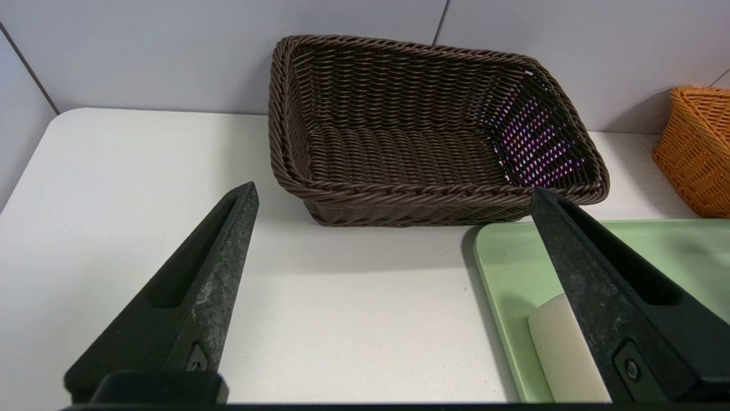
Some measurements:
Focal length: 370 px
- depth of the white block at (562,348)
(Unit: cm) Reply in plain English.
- 28.8 cm.
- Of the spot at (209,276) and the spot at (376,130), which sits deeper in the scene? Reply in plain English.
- It's the spot at (376,130).
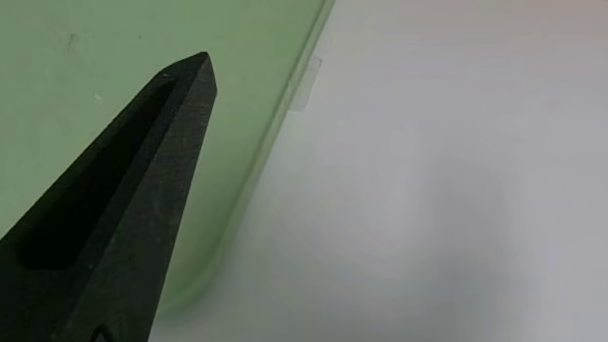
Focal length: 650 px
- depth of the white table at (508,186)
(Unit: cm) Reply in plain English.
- 26.3 cm.
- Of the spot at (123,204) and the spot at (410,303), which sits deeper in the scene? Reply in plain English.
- It's the spot at (410,303).
